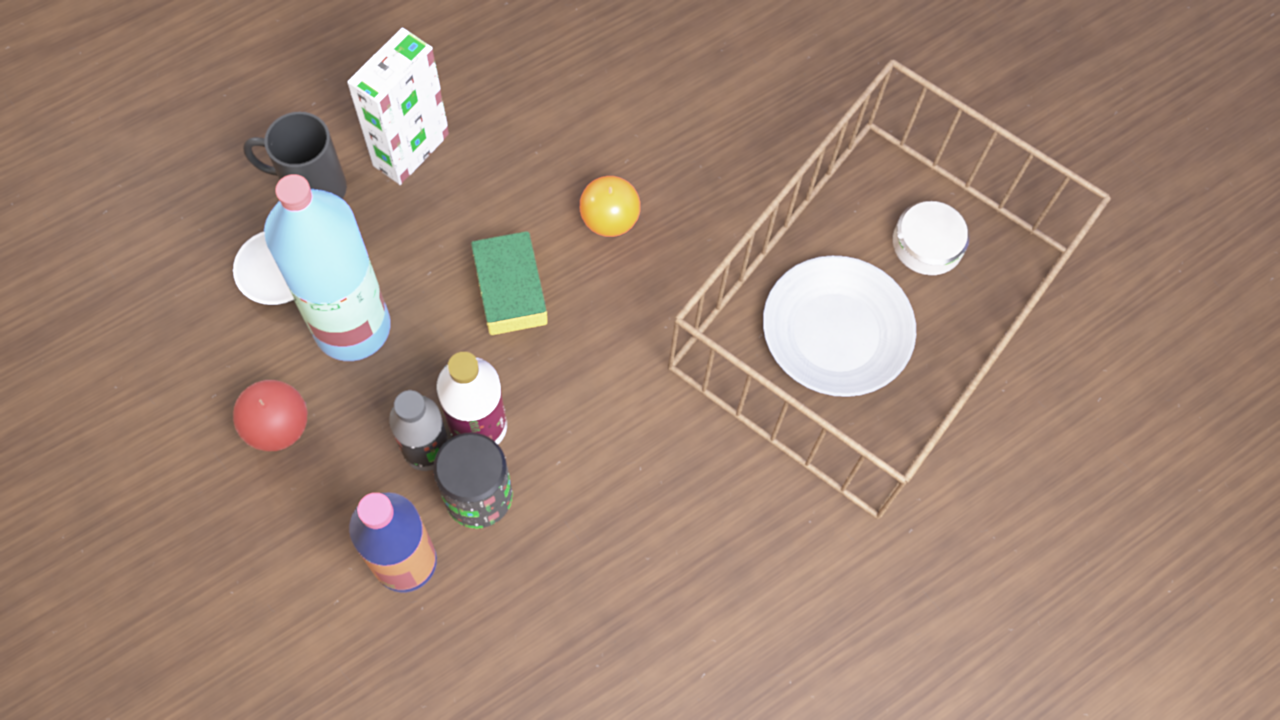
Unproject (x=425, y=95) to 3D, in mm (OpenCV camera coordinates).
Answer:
(-244, -301, 1461)

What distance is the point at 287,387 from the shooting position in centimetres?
137.9

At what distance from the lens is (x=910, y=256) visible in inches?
58.94

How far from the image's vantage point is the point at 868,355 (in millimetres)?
1474

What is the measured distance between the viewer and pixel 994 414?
4.775 ft

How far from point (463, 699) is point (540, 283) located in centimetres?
46.3

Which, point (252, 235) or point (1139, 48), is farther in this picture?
point (1139, 48)

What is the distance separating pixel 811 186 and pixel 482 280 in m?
0.40

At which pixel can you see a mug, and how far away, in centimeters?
[300,147], 151.0 centimeters

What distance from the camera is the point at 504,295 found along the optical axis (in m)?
1.45

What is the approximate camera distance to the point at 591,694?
1323 mm

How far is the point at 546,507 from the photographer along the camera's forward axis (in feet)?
4.58

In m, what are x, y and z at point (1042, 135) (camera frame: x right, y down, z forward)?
(0.502, -0.280, 1.599)

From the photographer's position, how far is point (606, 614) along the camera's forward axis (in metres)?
1.35

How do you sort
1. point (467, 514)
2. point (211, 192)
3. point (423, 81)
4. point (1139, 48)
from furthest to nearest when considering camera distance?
1. point (1139, 48)
2. point (211, 192)
3. point (423, 81)
4. point (467, 514)

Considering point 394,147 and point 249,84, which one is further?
point 249,84

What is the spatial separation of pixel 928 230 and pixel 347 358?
687 millimetres

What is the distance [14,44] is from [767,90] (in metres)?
0.94
